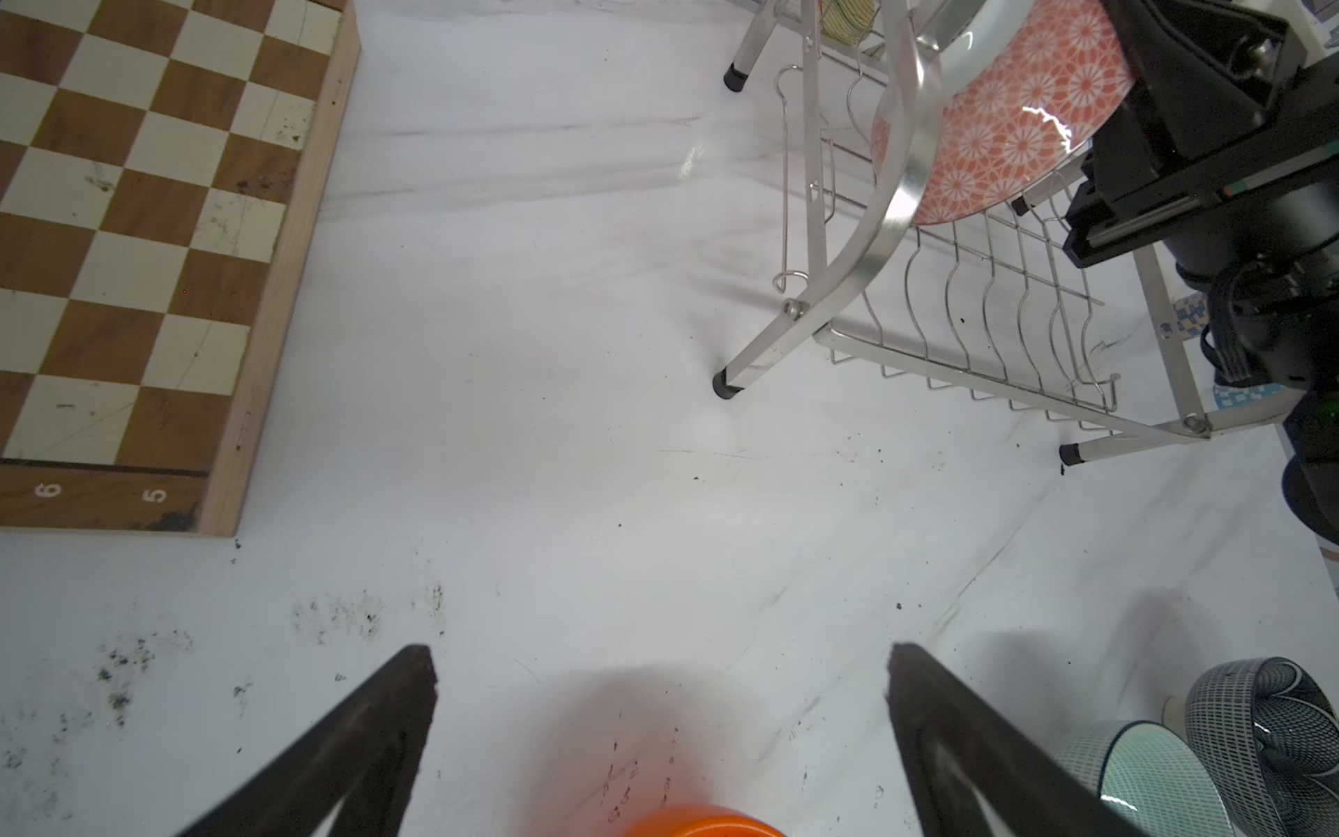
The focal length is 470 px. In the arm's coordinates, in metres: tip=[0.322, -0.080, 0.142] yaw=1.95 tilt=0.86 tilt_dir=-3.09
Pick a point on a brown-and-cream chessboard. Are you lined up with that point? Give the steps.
Brown-and-cream chessboard: at (174, 106)
Where the gripper would land, going straight down: (560, 621)
Error right in the image ≈ -0.169 m
Error up in the image ≈ 0.183 m
Image right, in the arm's axes = (cos(yaw), sin(yaw)) = (cos(1.95), sin(1.95)) = (-0.370, 0.929)
Image up, in the arm's axes = (-sin(yaw), cos(yaw)) = (-0.929, -0.370)
Move = error right * image right + error up * image up = -0.169 * (-0.370, 0.929) + 0.183 * (-0.929, -0.370) = (-0.107, -0.225) m
Target = tip + move = (0.322, -0.080) + (-0.107, -0.225) = (0.215, -0.305) m
Length of the move = sqrt((-0.107)^2 + (-0.225)^2) = 0.249 m
Lined up (within 0.02 m)? 0.249 >= 0.02, so no
